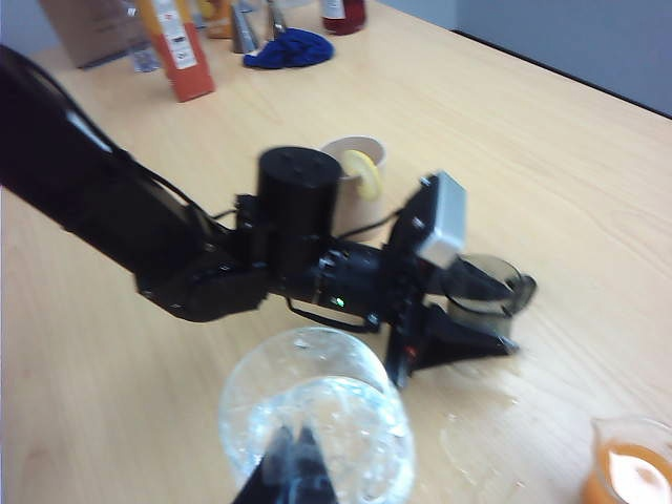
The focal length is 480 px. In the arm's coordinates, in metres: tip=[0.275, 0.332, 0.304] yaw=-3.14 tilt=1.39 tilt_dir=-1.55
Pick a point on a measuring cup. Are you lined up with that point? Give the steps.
Measuring cup: pixel (484, 318)
Spot straight below the gripper: below the image
Error right in the image ≈ 0.090 m
Error up in the image ≈ 0.186 m
Image right, in the arm's axes = (cos(yaw), sin(yaw)) = (cos(-3.14), sin(-3.14)) = (-1.000, -0.002)
Image up, in the arm's axes = (-sin(yaw), cos(yaw)) = (0.002, -1.000)
Move = error right × image right + error up × image up = 0.090 × (-1.000, -0.002) + 0.186 × (0.002, -1.000) = (-0.090, -0.186) m
Target = tip + move = (0.275, 0.332) + (-0.090, -0.186) = (0.185, 0.146) m
Length of the move = √((-0.090)² + (-0.186)²) = 0.207 m
Lined up (within 0.02 m)? 0.207 ≥ 0.02, so no
